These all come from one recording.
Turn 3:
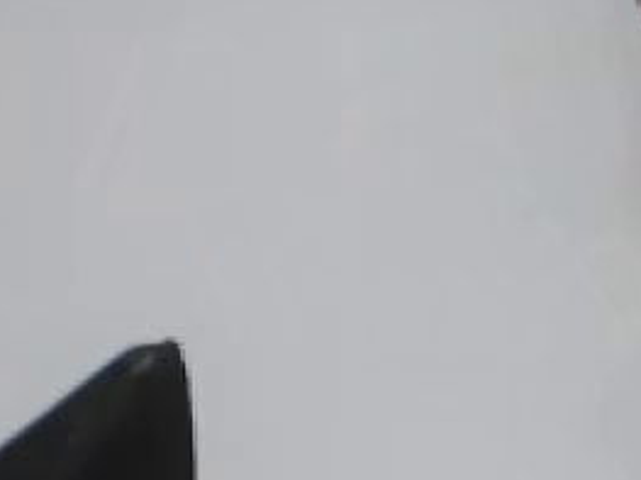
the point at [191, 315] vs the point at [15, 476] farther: The point at [191, 315].
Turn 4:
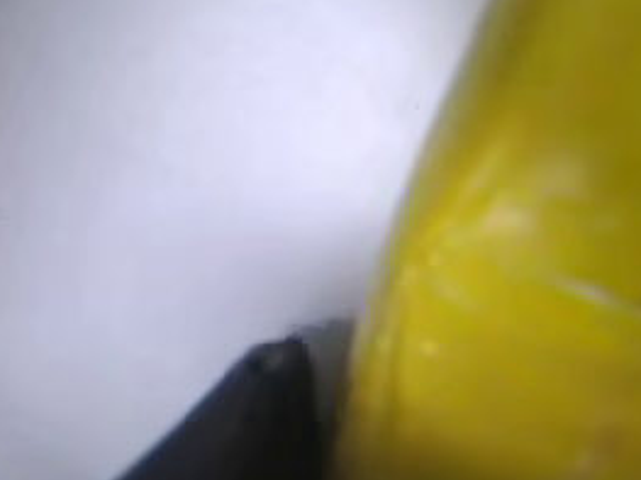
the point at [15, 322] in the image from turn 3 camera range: 46.5 cm.
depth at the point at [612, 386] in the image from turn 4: 10.2 cm.
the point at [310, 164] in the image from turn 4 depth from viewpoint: 12.8 cm.
